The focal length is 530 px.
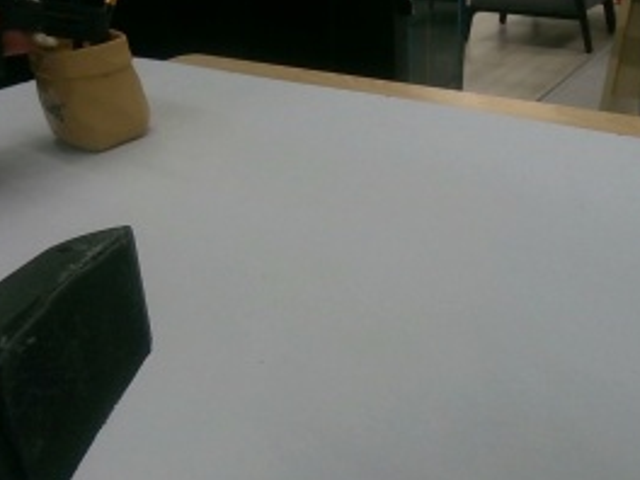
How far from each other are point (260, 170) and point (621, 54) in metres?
1.384

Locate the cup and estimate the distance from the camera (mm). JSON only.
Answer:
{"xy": [90, 93], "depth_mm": 410}

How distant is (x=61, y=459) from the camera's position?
0.066 m

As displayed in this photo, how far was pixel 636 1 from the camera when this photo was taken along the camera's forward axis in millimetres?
1286

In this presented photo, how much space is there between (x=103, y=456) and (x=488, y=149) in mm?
305

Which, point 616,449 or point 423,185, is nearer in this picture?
point 616,449

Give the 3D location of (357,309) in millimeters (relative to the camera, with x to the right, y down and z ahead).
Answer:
(18, 32, 243)

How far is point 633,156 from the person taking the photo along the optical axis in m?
0.340

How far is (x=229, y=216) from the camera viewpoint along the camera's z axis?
328 mm

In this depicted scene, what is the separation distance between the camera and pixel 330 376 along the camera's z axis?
0.688 feet

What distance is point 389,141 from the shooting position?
1.319ft

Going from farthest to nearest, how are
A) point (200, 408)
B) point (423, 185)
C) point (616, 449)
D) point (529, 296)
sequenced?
point (423, 185) > point (529, 296) > point (200, 408) > point (616, 449)

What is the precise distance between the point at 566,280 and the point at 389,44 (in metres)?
1.469

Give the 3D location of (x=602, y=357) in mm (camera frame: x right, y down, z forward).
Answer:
(113, 47, 199)

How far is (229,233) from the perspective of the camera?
0.312 meters

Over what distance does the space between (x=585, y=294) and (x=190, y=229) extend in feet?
0.718

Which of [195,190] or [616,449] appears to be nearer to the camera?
[616,449]

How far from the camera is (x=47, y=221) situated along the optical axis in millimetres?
345
